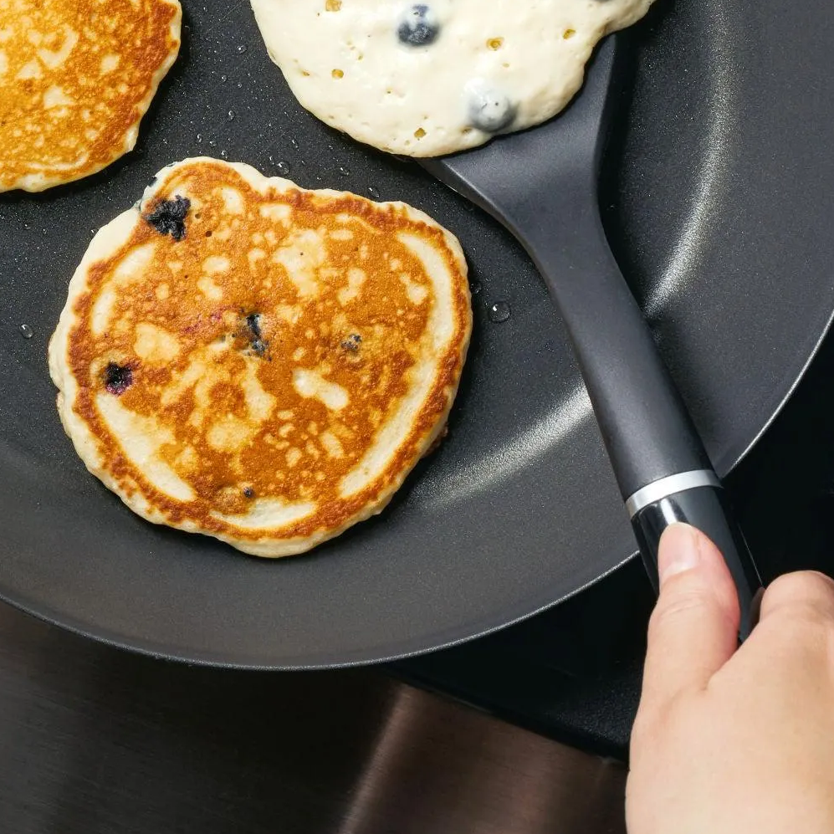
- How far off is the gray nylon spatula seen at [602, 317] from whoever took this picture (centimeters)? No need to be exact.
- approx. 56 centimetres
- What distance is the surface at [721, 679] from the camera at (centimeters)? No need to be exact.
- approx. 48 centimetres
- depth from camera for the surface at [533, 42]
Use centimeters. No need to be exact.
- approx. 57 centimetres
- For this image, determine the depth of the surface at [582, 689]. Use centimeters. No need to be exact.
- approx. 59 centimetres
